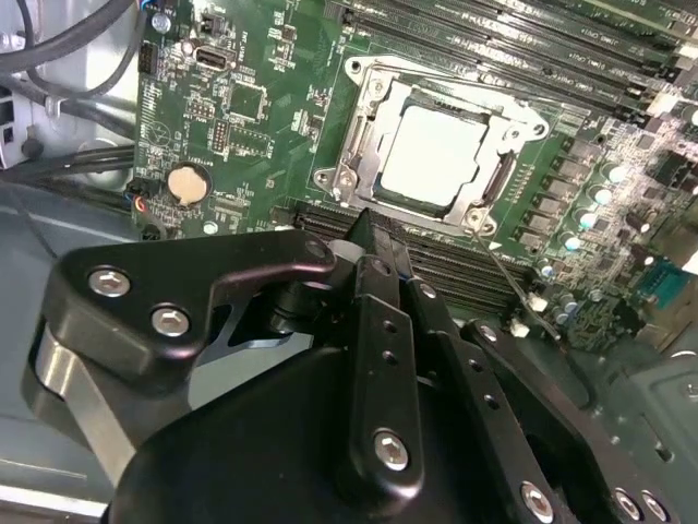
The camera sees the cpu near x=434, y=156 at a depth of twenty-one centimetres.
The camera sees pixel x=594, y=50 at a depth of nineteen centimetres.
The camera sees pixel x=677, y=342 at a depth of twenty-four centimetres.
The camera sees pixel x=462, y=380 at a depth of nine centimetres.
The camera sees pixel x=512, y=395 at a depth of eleven centimetres.
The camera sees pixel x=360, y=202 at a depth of twenty-three centimetres.
